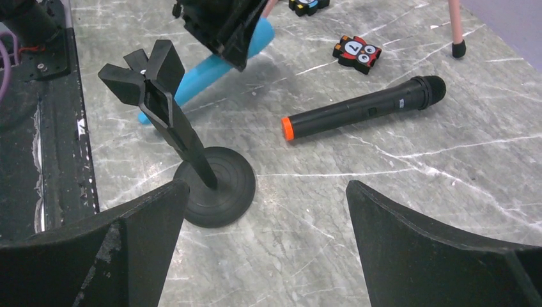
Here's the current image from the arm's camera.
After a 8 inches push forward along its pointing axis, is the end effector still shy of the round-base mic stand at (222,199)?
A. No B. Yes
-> A
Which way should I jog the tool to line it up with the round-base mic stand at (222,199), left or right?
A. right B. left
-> B
